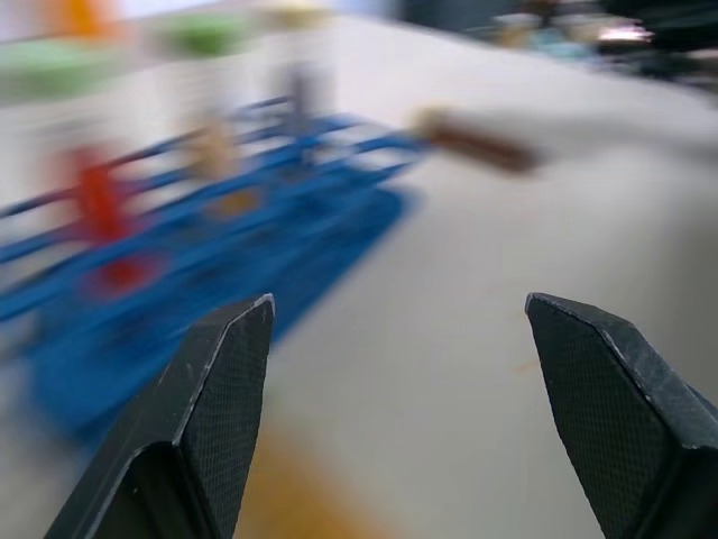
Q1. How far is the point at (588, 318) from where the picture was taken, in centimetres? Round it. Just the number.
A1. 8

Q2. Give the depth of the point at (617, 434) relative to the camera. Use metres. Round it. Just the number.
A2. 0.07

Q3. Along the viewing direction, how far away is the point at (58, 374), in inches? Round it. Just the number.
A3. 6

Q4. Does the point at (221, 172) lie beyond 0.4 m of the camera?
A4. no

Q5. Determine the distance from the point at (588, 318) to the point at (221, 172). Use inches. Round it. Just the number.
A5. 9

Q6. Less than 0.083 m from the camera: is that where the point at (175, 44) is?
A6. no

